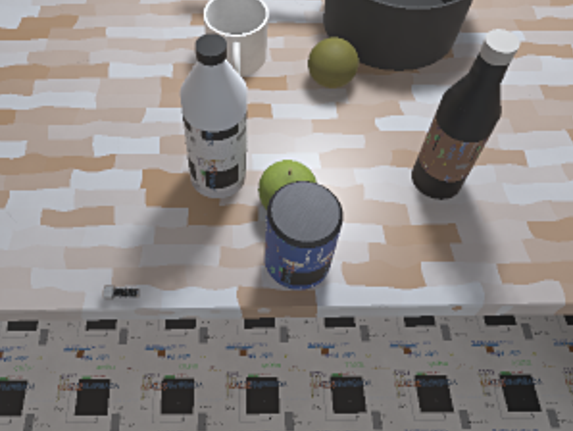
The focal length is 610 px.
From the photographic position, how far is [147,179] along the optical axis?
2.409ft

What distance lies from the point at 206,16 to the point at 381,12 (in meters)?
0.228

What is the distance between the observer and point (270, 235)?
61.1 centimetres

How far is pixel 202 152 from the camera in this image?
64.9cm

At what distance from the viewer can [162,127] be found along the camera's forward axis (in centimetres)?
77.4

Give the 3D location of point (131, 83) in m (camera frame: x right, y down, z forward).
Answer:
(-0.212, -0.181, 0.807)

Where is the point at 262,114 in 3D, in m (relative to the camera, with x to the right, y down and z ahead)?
(-0.032, -0.133, 0.794)

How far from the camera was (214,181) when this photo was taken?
69.6 cm

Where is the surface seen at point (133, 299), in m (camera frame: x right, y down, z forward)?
(-0.166, 0.089, 0.660)

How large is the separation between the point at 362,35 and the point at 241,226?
1.015 ft

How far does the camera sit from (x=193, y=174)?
705 millimetres

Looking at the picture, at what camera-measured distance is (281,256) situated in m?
0.620

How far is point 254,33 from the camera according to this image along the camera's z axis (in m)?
0.764

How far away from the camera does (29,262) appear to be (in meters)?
0.672
